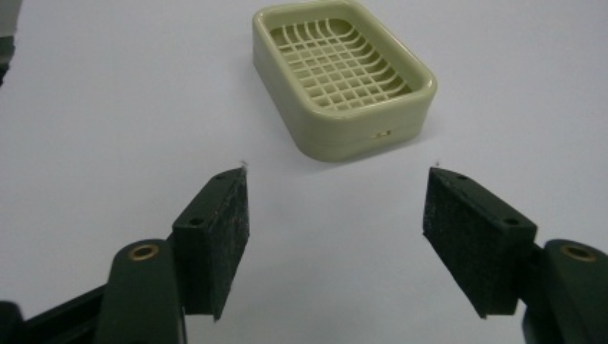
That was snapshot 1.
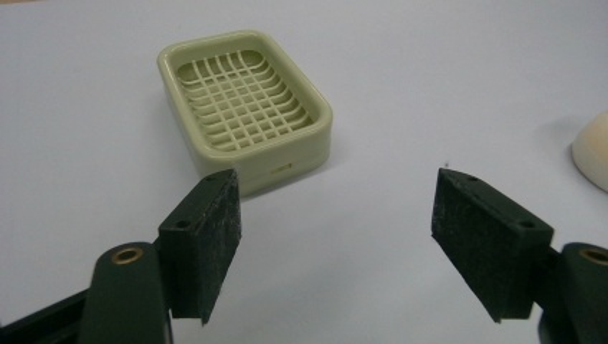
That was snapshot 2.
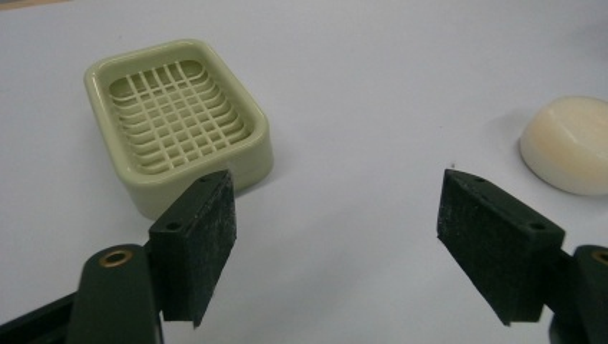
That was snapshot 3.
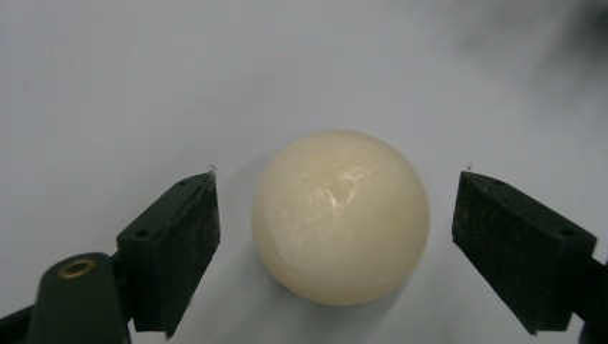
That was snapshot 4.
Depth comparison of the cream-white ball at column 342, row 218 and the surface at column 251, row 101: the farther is the surface at column 251, row 101.
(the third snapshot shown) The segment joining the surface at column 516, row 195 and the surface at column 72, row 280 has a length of 258 mm.
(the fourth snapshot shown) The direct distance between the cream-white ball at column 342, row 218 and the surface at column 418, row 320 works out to 57 mm.
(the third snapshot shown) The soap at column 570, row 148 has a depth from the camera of 183 mm.
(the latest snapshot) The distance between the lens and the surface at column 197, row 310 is 124 mm.
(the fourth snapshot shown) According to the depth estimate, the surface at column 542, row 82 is 188 mm from the camera.
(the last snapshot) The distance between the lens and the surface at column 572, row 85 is 187 mm.
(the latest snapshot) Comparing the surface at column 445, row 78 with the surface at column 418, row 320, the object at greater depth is the surface at column 445, row 78.
